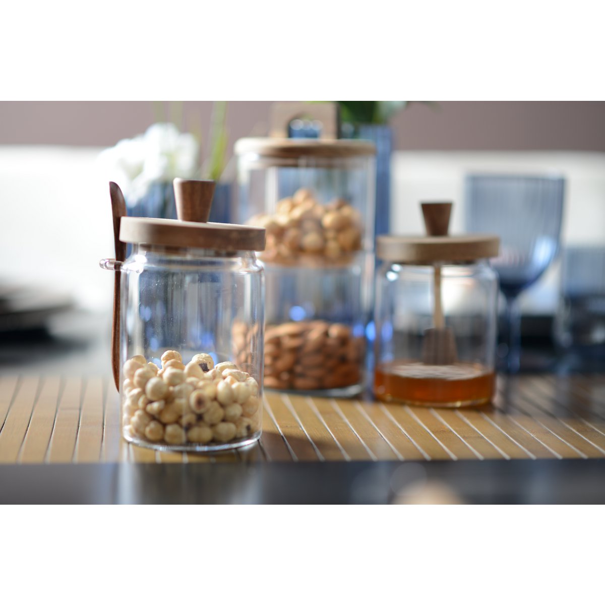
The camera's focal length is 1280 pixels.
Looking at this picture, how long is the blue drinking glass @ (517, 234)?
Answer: 16.2 cm
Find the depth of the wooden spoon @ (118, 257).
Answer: 85.6 cm
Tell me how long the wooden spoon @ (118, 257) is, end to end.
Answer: 13.6 cm
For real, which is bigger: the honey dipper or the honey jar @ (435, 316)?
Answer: the honey jar
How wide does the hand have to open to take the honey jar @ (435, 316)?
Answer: 8.8 cm
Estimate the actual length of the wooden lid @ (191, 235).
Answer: 9.1 cm
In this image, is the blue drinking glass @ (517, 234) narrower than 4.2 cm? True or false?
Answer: false
